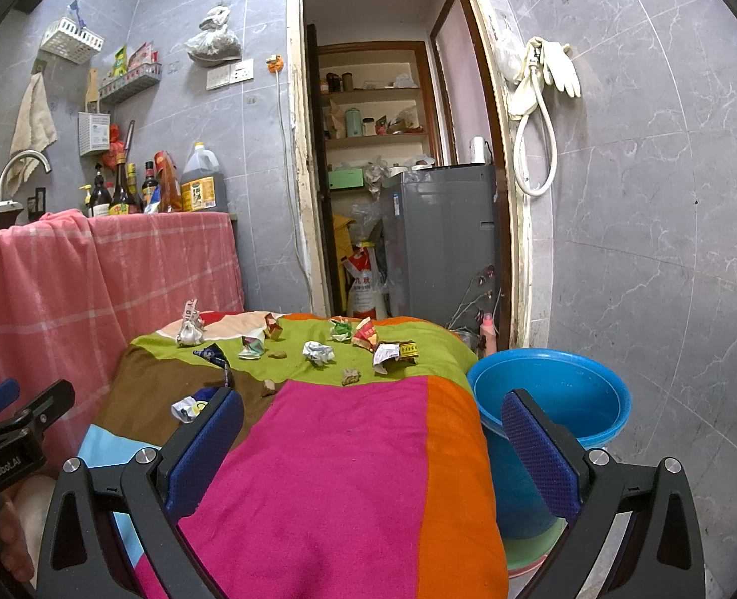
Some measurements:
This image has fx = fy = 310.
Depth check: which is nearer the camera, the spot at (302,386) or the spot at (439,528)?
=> Should be the spot at (439,528).
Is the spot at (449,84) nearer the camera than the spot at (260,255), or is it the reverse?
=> The closer one is the spot at (260,255).
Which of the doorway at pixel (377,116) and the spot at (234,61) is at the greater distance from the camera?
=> The doorway at pixel (377,116) is further.
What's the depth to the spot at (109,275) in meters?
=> Somewhere near 0.329m.
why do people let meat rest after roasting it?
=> resting helps the meat hold on to its juices when it's cut.
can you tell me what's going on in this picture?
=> a gripper with dark blue pads is facing a surface covered in a colorful cloth with crumpled wrappers scattered on it, with a blue bucket to the right, bottles on the left and a doorway to a storage area behind.
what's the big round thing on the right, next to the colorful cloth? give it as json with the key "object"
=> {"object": "blue plastic bucket"}
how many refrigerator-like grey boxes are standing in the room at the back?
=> there's just one.
